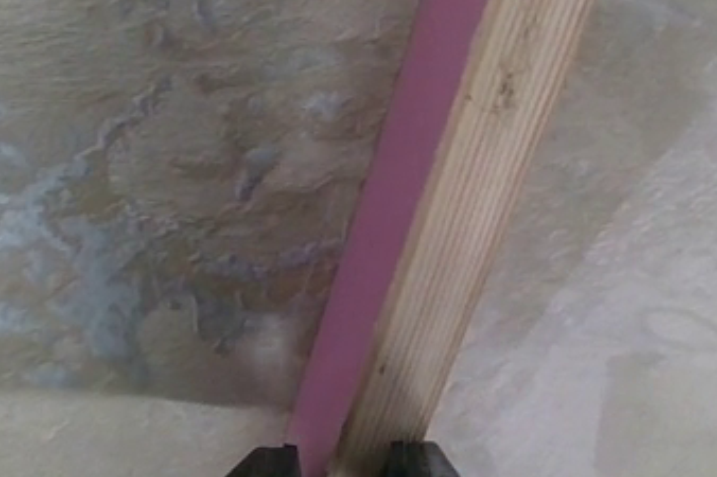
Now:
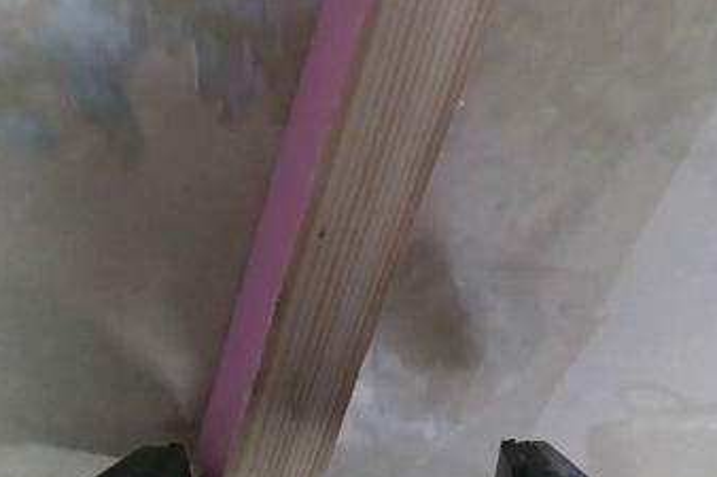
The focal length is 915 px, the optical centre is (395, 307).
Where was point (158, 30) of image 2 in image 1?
[163, 292]
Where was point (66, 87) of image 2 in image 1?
[88, 342]
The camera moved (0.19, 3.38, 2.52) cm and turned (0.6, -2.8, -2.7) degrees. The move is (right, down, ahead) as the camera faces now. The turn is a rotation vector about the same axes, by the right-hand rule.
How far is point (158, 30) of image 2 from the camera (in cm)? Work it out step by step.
Same point in image 1: (163, 292)
Lens distortion: small
Corrected for the turn = (163, 292) rotated by (-0.6, 2.8, 2.7) degrees = (211, 292)
Shift in y = 292 - 30 = 262 px
Pixels from centre = 292 - 307 = -15 px
Depth = (focal length * move down - pixels from centre * move ahead) / shift = (915 * 3.38 - (-15) * 2.52) / 262 = (3092.7 - (-37.8)) / 262 = 3130.5 / 262 = 11.9 cm
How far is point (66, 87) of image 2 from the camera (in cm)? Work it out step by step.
Same point in image 1: (88, 342)
Lens distortion: small
Corrected for the turn = (88, 342) rotated by (-0.6, 2.8, 2.7) degrees = (135, 338)
Shift in y = 338 - 87 = 251 px
Pixels from centre = 338 - 307 = 31 px
Depth = (focal length * move down - pixels from centre * move ahead) / shift = (915 * 3.38 - 31 * 2.52) / 251 = (3092.7 - 78.12) / 251 = 3014.58 / 251 = 12.0 cm
